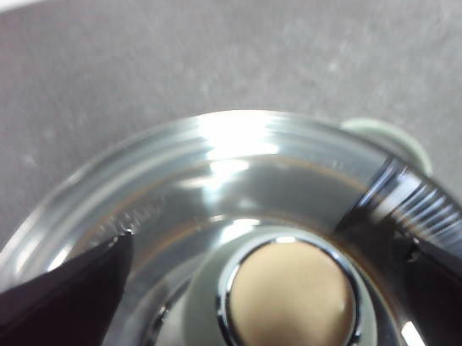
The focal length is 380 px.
Where is the knob at (x=290, y=299) left-right relative to the gripper fingers, and how far? (in centimeters) -> 0.9 centimetres right
Which direction and how far sideways to align the fingertips with the lid at (x=240, y=156)? (in centimeters) -> 1.3 centimetres left
With 14 centimetres more along my pointing direction, would I still be short of the lid at (x=240, y=156)? -> No
